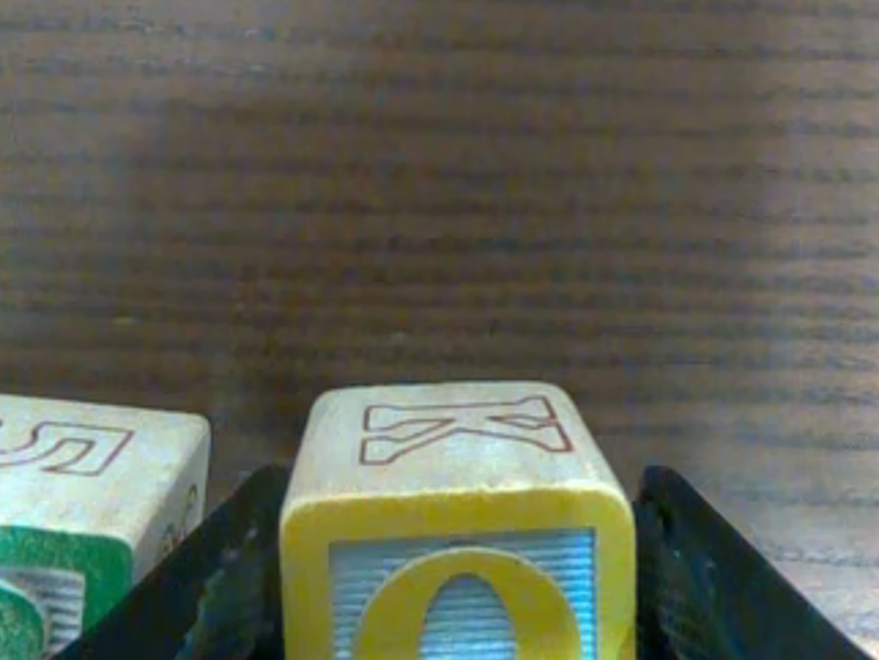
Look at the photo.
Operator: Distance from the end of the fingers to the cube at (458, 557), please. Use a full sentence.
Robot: The gap between the jaw tips and the cube at (458, 557) is about 23 millimetres.
